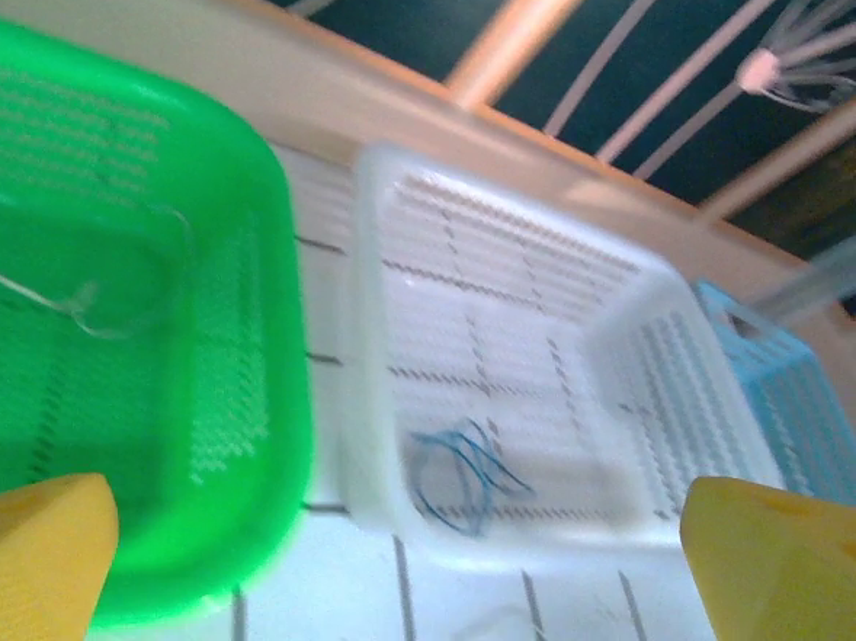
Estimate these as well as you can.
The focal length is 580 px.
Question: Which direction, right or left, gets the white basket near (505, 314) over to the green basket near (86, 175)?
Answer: Left

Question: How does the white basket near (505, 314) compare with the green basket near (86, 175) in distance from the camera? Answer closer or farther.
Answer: Farther

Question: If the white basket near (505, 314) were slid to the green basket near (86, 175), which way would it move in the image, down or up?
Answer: Up

